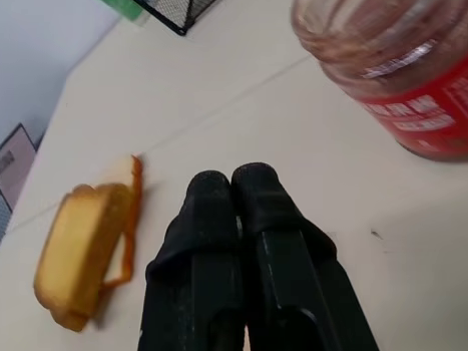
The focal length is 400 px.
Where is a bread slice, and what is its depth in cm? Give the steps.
Position in the image: (90, 222)
Opposite edges: (54, 319), (104, 184)
Size in pixels = sqrt((104 - 54)^2 + (319 - 184)^2) = 144 px
True size: about 10.9 cm
Distance from the camera = focal length * true size / size in pixels = 400 * 10.9 / 144 = 30.3 cm
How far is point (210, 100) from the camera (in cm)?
32.4
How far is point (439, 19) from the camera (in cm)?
10.7
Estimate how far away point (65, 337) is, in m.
0.336
